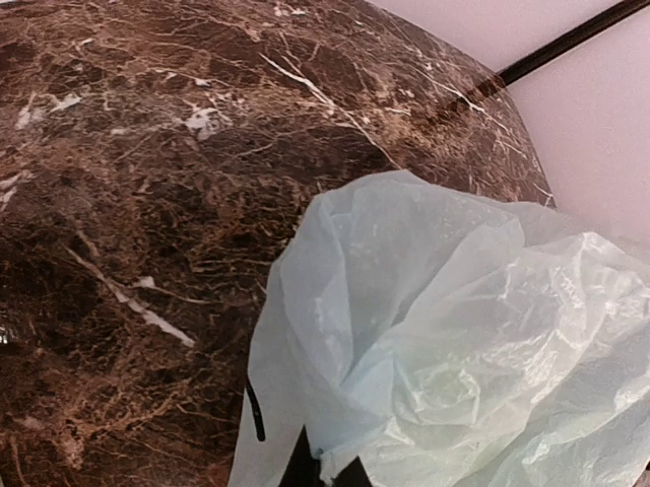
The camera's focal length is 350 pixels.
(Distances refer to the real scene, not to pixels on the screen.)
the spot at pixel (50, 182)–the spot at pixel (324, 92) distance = 23 centimeters
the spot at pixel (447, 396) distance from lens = 18 centimeters
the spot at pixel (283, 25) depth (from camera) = 29 centimeters
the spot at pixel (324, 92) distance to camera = 29 centimeters
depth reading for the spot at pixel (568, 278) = 23 centimeters
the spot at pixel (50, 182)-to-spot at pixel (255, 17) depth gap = 12 centimeters
